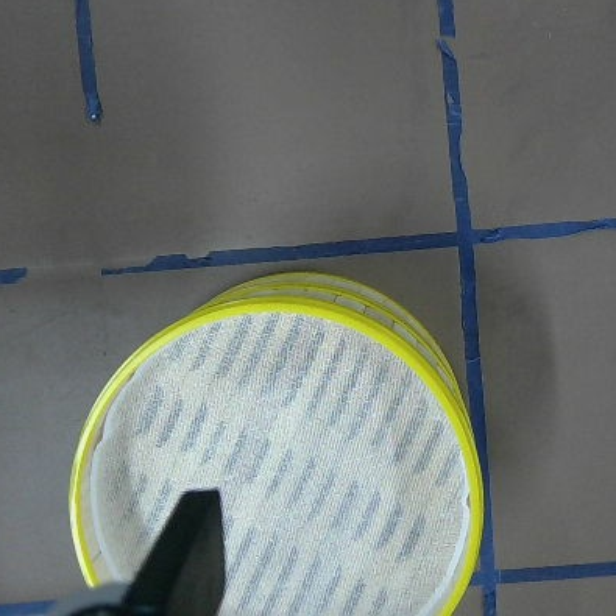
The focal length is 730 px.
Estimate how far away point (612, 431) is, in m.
0.497
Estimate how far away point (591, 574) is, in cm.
50.5
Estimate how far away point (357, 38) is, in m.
0.483
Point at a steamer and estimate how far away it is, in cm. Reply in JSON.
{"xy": [279, 484], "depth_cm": 41.7}
